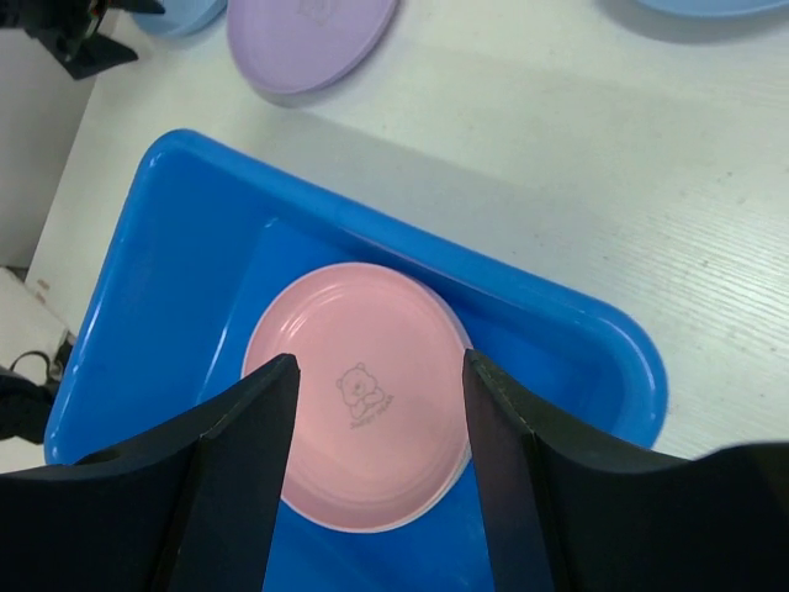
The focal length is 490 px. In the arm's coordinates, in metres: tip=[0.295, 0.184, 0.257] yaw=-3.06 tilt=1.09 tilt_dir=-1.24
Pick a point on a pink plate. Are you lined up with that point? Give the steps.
Pink plate: at (379, 450)
Spot straight below the gripper: (529, 370)
Offset right in the picture ≈ -0.114 m
Offset up in the picture ≈ -0.058 m
Picture right, in the arm's axes = (cos(yaw), sin(yaw)) = (cos(-3.06), sin(-3.06)) = (-0.997, -0.082)
Picture up, in the arm's axes = (-sin(yaw), cos(yaw)) = (0.082, -0.997)
Move = offset right × picture right + offset up × picture up = -0.114 × (-0.997, -0.082) + (-0.058) × (0.082, -0.997) = (0.109, 0.067) m
New position = tip + move = (0.295, 0.184) + (0.109, 0.067) = (0.404, 0.251) m
Distance to move = √(0.109² + 0.067²) = 0.128 m
Lined up (within 0.02 m)? 0.128 ≥ 0.02, so no
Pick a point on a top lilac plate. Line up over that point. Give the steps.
Top lilac plate: at (291, 46)
Spot straight below the gripper: (529, 370)
Offset right in the picture ≈ -0.208 m
Offset up in the picture ≈ 0.320 m
Picture right, in the arm's axes = (cos(yaw), sin(yaw)) = (cos(-3.06), sin(-3.06)) = (-0.997, -0.082)
Picture up, in the arm's axes = (-sin(yaw), cos(yaw)) = (0.082, -0.997)
Move = offset right × picture right + offset up × picture up = -0.208 × (-0.997, -0.082) + 0.320 × (0.082, -0.997) = (0.234, -0.302) m
New position = tip + move = (0.295, 0.184) + (0.234, -0.302) = (0.529, -0.118) m
Distance to move = √(0.234² + (-0.302)²) = 0.382 m
Lined up already (within 0.02 m)? 0.382 ≥ 0.02, so no
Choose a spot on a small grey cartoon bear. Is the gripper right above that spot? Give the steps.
Small grey cartoon bear: at (360, 389)
Spot straight below the gripper: (529, 370)
Offset right in the picture ≈ -0.129 m
Offset up in the picture ≈ -0.011 m
Picture right, in the arm's axes = (cos(yaw), sin(yaw)) = (cos(-3.06), sin(-3.06)) = (-0.997, -0.082)
Picture up, in the arm's axes = (-sin(yaw), cos(yaw)) = (0.082, -0.997)
Move = offset right × picture right + offset up × picture up = -0.129 × (-0.997, -0.082) + (-0.011) × (0.082, -0.997) = (0.128, 0.022) m
New position = tip + move = (0.295, 0.184) + (0.128, 0.022) = (0.423, 0.206) m
Distance to move = √(0.128² + 0.022²) = 0.130 m
Lined up (within 0.02 m)? 0.130 ≥ 0.02, so no
